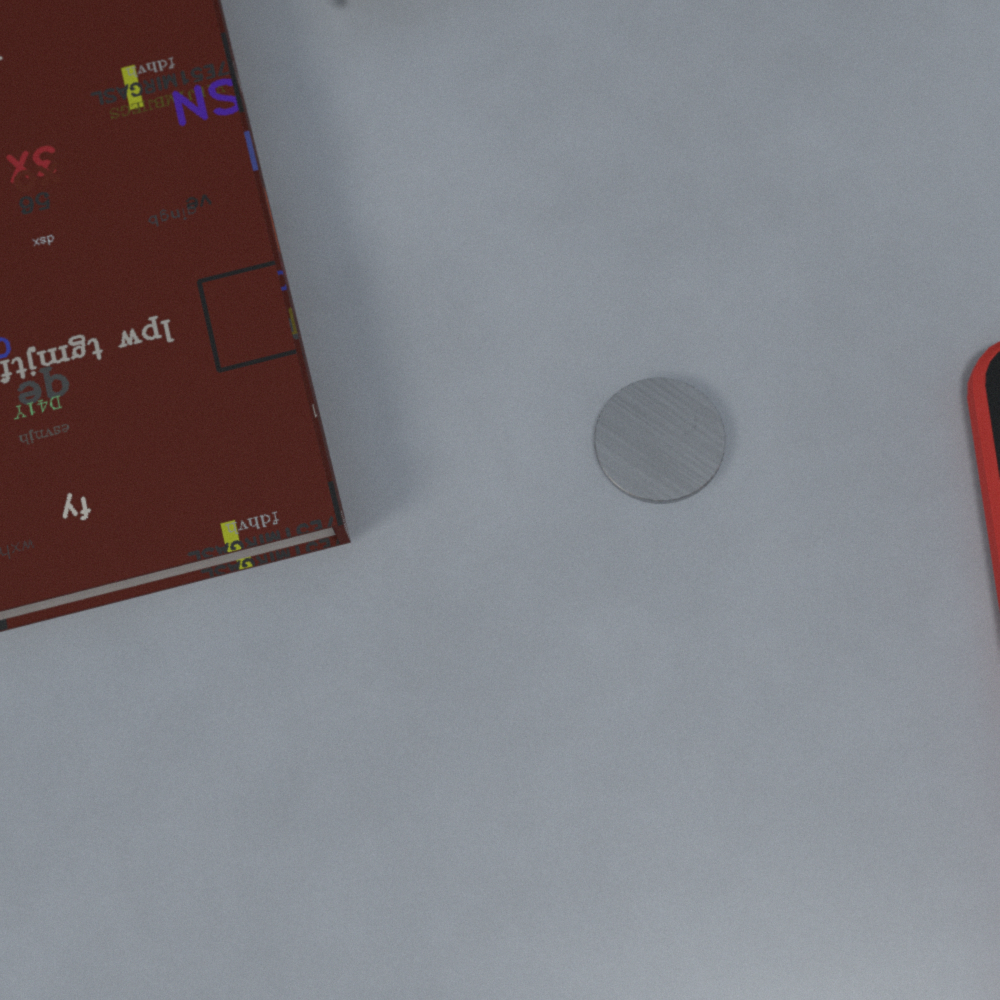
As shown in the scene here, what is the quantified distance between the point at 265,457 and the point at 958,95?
16.0 centimetres

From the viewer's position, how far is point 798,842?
32.2 centimetres

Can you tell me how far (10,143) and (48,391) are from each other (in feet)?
0.177

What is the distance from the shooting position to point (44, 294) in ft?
1.129

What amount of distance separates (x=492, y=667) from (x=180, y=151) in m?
0.119

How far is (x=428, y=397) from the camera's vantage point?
350 millimetres

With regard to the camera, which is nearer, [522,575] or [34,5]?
[522,575]

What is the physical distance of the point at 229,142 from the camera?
0.352 meters

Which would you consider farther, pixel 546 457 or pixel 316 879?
pixel 546 457

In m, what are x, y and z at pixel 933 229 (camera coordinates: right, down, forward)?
(0.087, -0.054, 0.356)

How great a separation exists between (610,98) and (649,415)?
70mm

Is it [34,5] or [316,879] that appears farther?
[34,5]

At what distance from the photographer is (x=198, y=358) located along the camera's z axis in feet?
1.113

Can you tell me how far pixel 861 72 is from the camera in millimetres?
367

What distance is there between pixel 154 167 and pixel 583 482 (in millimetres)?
105

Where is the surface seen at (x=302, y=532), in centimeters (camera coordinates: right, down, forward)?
(-3.6, 0.6, 32.8)

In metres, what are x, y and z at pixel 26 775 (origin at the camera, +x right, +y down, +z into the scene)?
(-0.088, 0.051, 0.330)

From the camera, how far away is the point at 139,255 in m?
0.346

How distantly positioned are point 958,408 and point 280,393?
0.428 ft

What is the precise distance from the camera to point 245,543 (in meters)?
0.328

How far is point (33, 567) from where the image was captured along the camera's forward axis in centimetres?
32.8
